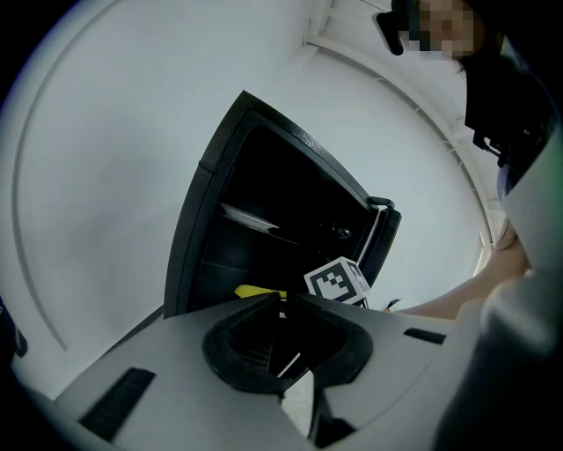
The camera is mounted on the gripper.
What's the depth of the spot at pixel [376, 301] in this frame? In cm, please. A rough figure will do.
102 cm
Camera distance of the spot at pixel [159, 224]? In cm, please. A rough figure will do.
48 cm
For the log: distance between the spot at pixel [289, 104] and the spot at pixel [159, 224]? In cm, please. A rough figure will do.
99 cm
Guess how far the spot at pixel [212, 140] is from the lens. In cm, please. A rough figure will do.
12 cm
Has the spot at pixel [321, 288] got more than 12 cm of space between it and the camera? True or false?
True
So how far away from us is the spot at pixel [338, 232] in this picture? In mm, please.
326 mm
